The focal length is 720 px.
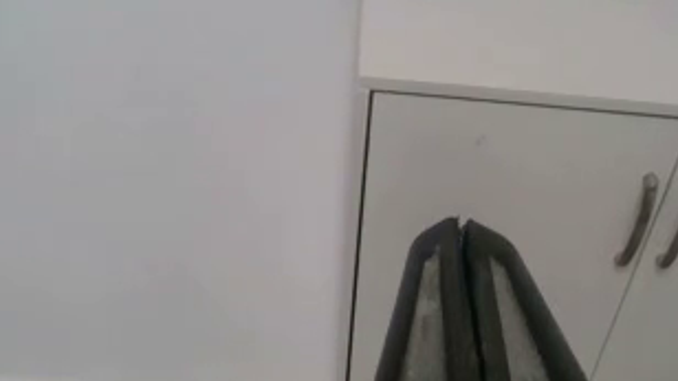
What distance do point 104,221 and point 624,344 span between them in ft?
2.149

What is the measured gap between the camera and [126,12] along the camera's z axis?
2.658 ft

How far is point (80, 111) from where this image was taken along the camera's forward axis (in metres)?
0.874

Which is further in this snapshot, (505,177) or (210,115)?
(210,115)

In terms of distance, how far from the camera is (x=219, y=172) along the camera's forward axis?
911mm

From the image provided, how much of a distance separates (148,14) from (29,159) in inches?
9.81

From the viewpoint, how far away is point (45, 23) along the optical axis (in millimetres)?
821

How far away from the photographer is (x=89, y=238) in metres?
0.975

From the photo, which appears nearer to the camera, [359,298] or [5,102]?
[359,298]

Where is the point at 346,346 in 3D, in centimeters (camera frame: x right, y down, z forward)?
(0.7, 14.2, 64.2)

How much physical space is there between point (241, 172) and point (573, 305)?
1.470 feet

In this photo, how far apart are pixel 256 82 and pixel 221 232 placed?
21.9 centimetres

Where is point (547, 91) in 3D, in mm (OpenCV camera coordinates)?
(151, -71, 523)

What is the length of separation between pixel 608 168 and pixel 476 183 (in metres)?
0.105

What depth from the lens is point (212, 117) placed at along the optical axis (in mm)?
871

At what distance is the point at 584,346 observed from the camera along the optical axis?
666mm

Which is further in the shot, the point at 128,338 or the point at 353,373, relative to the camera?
the point at 128,338

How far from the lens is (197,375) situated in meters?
1.110

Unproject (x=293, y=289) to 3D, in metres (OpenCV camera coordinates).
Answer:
(-0.063, 0.140, 1.010)

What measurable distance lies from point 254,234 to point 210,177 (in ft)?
0.324

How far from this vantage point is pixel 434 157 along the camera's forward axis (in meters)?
0.547
